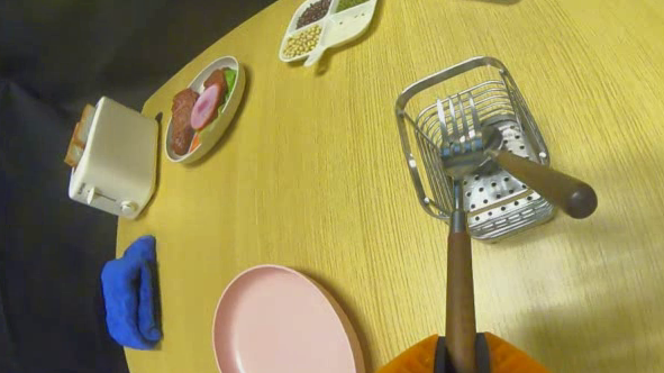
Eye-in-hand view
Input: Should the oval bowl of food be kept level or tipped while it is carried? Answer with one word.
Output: Level
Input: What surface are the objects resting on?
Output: A light wood-grain tabletop
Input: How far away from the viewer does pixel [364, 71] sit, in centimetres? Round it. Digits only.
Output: 39
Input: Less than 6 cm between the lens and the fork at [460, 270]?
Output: no
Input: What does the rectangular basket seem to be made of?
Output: It seems to be made of shiny silver metal.
